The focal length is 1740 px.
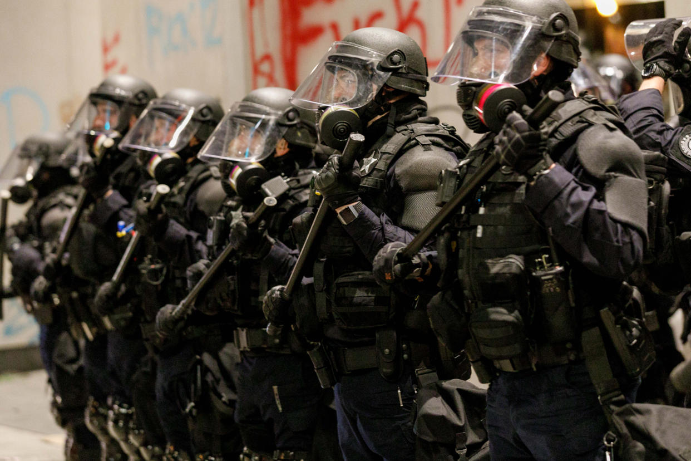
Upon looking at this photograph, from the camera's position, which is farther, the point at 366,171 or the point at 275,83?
the point at 275,83

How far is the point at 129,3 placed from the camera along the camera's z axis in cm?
1583

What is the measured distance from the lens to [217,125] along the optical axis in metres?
9.21

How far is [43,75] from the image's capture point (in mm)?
19953

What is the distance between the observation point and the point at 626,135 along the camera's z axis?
16.0 feet

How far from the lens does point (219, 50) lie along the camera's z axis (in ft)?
43.3

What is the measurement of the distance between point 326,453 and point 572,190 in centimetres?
317

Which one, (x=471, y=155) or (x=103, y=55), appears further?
(x=103, y=55)

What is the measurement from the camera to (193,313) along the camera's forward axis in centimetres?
902

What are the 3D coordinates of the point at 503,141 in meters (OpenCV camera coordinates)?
(0.41, -0.23, 4.49)

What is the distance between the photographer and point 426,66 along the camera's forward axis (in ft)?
22.7

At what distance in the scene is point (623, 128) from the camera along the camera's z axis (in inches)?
193

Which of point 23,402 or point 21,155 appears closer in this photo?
point 21,155

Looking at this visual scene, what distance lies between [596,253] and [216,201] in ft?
15.7

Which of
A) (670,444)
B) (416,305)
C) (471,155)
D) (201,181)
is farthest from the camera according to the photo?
(201,181)

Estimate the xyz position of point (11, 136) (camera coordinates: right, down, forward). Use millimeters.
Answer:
(-3793, -1071, 19766)

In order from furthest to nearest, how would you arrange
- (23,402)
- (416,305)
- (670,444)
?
(23,402) > (416,305) > (670,444)

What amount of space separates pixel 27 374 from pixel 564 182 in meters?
16.1

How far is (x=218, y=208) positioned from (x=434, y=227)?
12.9ft

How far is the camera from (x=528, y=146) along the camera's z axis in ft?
14.5

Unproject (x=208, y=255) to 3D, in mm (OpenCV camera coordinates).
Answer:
(-699, 126, 8875)

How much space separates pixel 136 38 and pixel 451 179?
10.9 meters

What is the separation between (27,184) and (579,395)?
1035 cm
